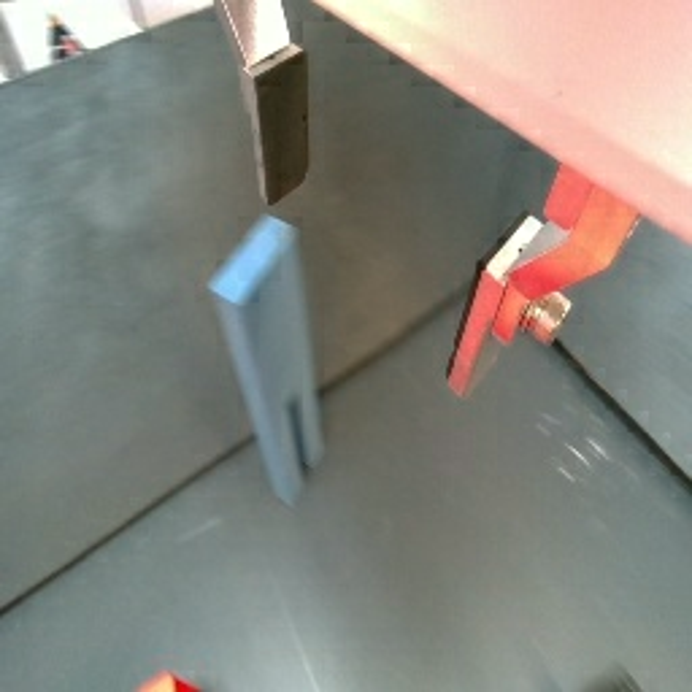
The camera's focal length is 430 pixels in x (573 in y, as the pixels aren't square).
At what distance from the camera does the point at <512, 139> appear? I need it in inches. ~14.4 in
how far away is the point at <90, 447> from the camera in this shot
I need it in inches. ~10.5 in
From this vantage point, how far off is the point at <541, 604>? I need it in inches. ~9.8 in
